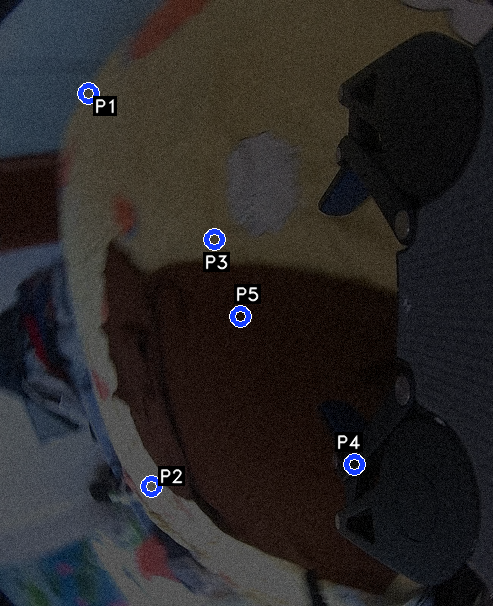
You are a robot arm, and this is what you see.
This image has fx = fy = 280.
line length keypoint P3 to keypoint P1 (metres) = 0.519
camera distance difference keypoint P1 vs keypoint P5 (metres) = 0.158
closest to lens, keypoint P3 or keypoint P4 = keypoint P4
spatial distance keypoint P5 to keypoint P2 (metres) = 0.695
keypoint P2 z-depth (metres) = 0.631
